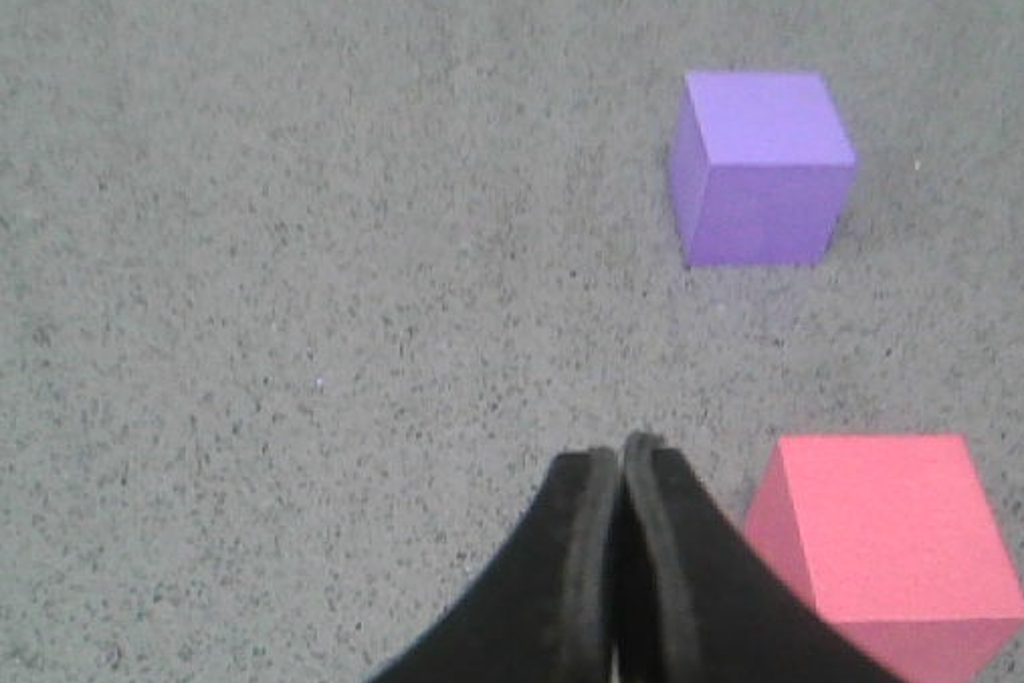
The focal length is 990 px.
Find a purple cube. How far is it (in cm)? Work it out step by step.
Pixel: (764, 160)
Endpoints: (763, 73), (763, 263)
Span in pixels = 263 - 73 = 190 px
True span ~ 8.2 cm
Depth = focal length * true span / span in pixels = 990 * 8.2 / 190 = 42.7 cm
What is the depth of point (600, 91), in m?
0.507
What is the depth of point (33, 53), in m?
0.483
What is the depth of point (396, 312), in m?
0.396
